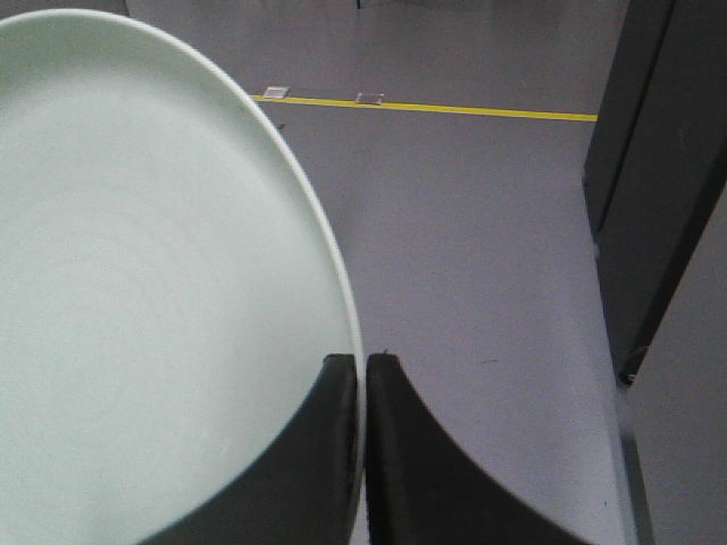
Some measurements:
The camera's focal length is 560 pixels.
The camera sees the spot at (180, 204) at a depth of 15.5cm.
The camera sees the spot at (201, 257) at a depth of 15.3cm.
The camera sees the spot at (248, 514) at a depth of 6.2cm.
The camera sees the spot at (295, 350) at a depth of 14.5cm.
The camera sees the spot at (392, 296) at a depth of 157.4cm.
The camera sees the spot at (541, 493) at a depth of 113.7cm.
